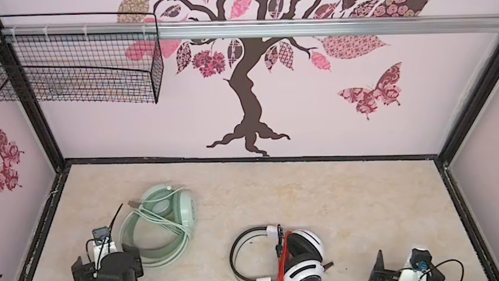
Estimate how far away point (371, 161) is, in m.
1.240
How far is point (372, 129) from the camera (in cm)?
120.8
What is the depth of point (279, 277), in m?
0.917
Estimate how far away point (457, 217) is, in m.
1.108
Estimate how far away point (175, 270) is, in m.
0.999
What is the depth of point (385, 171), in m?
1.198
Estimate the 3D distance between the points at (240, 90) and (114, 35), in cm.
35.3
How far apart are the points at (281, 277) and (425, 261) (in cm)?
30.1
